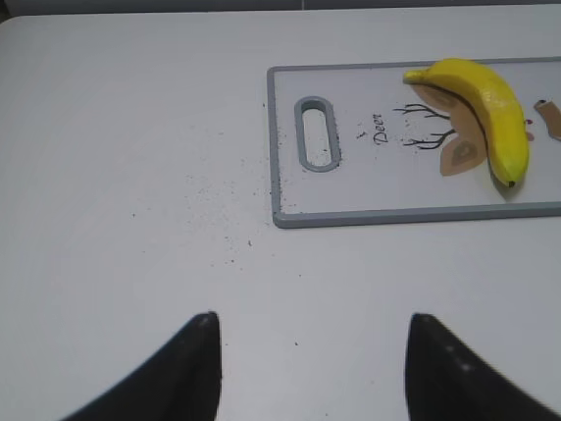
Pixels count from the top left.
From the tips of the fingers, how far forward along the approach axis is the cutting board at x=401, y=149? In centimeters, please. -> roughly 37.0 cm
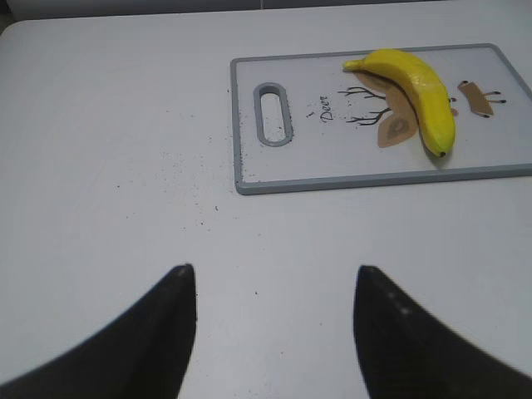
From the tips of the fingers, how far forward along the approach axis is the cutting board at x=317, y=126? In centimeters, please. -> roughly 36.9 cm
